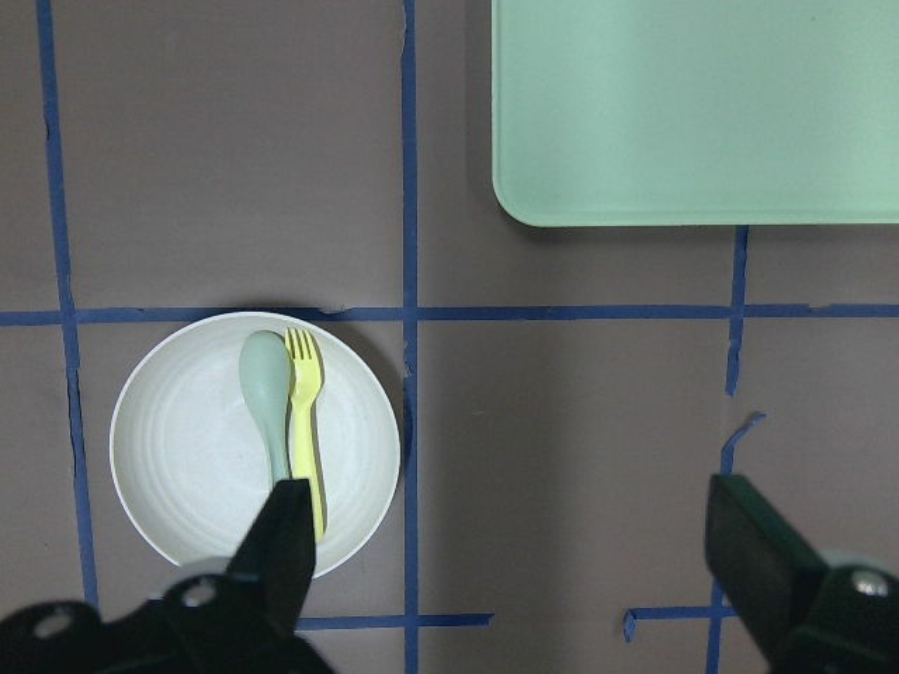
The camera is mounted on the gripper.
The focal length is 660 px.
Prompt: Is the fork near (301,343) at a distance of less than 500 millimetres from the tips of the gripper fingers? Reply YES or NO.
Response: YES

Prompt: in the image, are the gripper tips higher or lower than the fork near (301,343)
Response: lower

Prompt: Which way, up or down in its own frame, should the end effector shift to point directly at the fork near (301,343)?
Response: down

